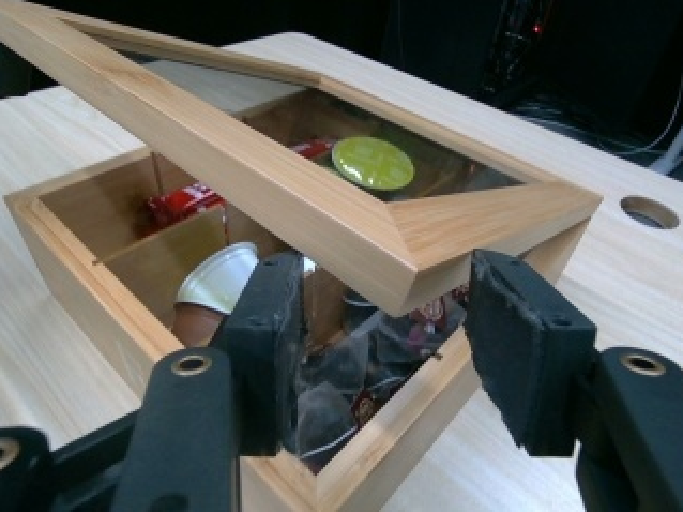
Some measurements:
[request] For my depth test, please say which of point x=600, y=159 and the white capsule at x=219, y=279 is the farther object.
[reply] point x=600, y=159
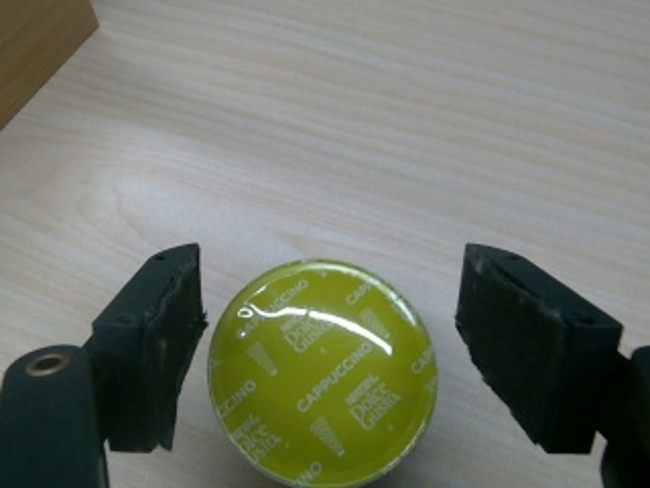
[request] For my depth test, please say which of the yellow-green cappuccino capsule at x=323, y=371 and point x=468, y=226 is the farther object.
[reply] point x=468, y=226
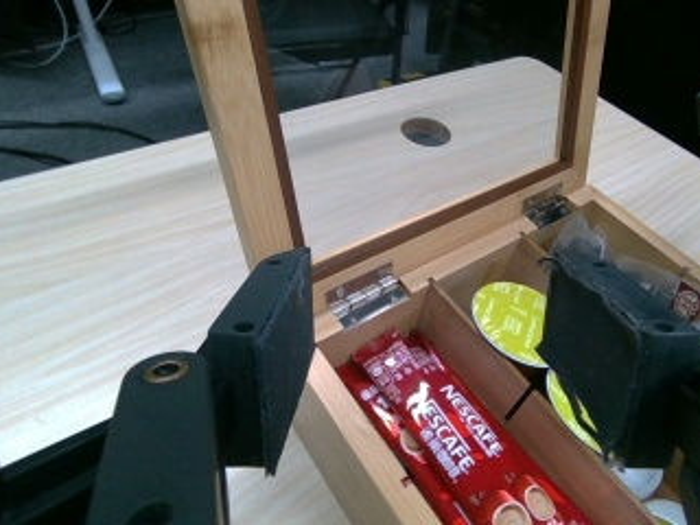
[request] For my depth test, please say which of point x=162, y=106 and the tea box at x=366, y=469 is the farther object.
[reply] point x=162, y=106
